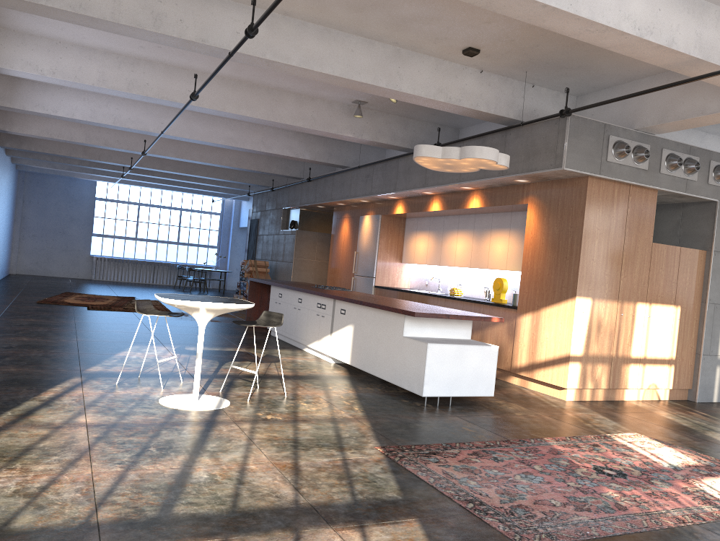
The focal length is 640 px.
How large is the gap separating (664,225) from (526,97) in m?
2.89

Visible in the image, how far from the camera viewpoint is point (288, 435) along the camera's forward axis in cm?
499

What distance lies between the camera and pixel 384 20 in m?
6.76

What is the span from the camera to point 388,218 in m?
12.6

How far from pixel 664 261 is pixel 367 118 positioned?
511 cm

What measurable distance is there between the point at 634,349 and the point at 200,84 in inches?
278

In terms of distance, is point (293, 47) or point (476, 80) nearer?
point (293, 47)

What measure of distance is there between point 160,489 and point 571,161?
5.67m

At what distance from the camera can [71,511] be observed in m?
3.25

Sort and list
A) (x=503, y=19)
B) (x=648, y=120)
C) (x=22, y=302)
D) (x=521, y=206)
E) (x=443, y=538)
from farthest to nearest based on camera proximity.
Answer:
(x=22, y=302)
(x=521, y=206)
(x=648, y=120)
(x=503, y=19)
(x=443, y=538)

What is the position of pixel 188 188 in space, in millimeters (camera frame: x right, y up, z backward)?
(-5726, 2747, -21699)

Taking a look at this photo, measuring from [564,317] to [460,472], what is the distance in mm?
3832

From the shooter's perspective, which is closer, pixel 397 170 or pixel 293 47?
pixel 293 47

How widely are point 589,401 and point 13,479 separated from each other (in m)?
6.25

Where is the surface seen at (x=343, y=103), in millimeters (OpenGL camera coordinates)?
(-272, 2684, -10366)

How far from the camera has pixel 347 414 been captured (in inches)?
233

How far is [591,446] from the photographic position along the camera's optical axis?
5408 millimetres

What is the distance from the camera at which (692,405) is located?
809 cm

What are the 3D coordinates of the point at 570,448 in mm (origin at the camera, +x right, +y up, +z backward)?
(1771, -1500, -5283)

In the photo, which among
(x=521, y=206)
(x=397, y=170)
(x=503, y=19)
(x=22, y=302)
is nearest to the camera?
(x=503, y=19)

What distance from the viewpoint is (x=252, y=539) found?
3.10 m

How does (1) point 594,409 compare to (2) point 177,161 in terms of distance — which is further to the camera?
(2) point 177,161

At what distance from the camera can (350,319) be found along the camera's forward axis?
8303mm
